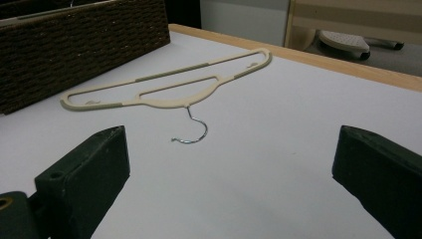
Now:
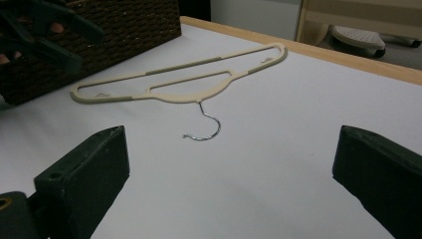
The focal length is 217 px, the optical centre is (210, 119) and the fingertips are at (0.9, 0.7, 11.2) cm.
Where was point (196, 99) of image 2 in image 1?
[183, 104]
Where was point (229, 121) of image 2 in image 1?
[217, 125]
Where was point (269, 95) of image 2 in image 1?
[254, 98]
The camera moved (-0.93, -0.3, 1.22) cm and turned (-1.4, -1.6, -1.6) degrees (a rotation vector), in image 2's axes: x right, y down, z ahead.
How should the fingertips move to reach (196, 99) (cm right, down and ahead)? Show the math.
Same point in image 1: (183, 104)
Lens distortion: small
Without the rotation = (183, 104) rotated by (1.4, 1.6, 1.6) degrees = (190, 98)
Parallax in x = 190 - 196 = -6 px, too small to triangulate
Depth ≈ 33.2 cm
Right of the camera = (x - centre x) * depth / focal length = (196 - 210) * 33.2 / 217 = -2.1 cm
Down from the camera = (y - centre y) * depth / focal length = (99 - 119) * 33.2 / 217 = -3.1 cm
Offset = (right, down, depth) - fingertips = (-2.1, -3.1, 33.2) - (0.9, 0.7, 11.2) = (-3.0, -3.8, 22.0) cm
Would closing now pinch that exact spot? no
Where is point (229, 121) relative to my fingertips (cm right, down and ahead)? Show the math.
Same point in image 1: (217, 125)
Lens distortion: small
Without the rotation = (217, 125) rotated by (1.4, 1.6, 1.6) degrees = (223, 120)
Parallax in x = 223 - 229 = -6 px, too small to triangulate
Depth ≈ 29.5 cm
Right of the camera ≈ 2.5 cm
Down from the camera ≈ 0.4 cm
Offset = (right, down, depth) - fingertips = (2.5, 0.4, 29.5) - (0.9, 0.7, 11.2) = (1.6, -0.3, 18.3) cm
Would closing now pinch that exact spot? no
